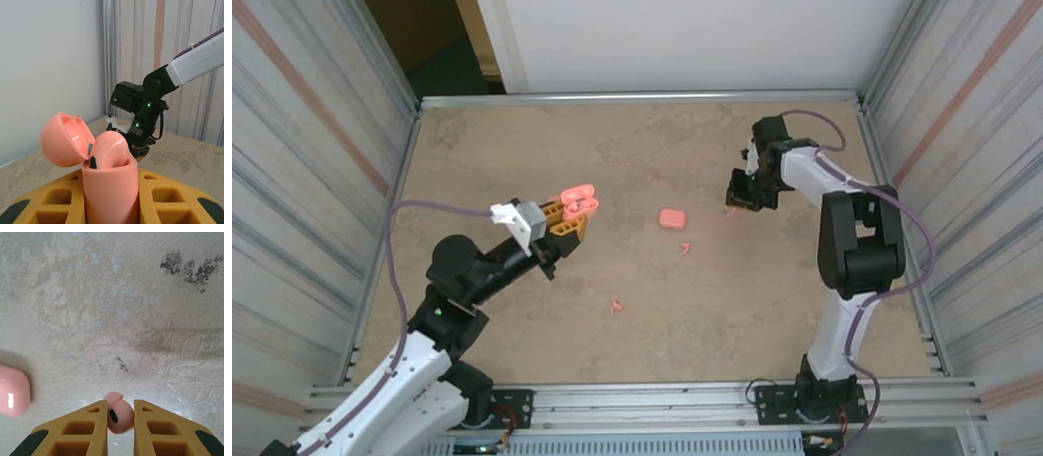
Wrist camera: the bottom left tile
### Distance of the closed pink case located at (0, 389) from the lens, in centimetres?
About 16 cm.

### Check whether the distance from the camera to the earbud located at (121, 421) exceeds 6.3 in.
No.

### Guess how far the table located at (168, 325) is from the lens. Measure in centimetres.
About 11 cm.

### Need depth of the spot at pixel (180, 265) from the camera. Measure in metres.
About 0.10 m.

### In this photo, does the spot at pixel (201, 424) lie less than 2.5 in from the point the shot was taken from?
No.

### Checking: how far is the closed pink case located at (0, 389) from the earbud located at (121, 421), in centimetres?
About 12 cm.

